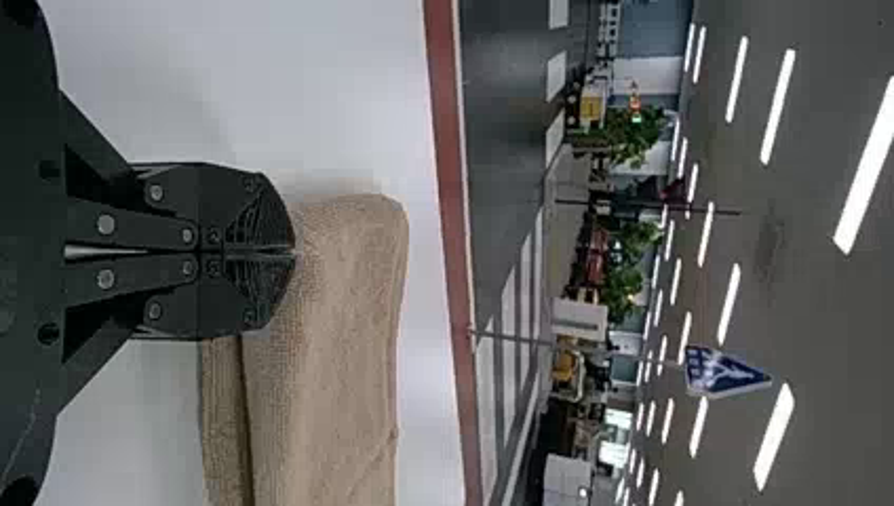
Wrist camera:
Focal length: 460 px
I'm curious how long the blue sign is. In metres, please. Approximately 0.46m.
Give me the depth of the blue sign. In metres, please. Approximately 2.92m.
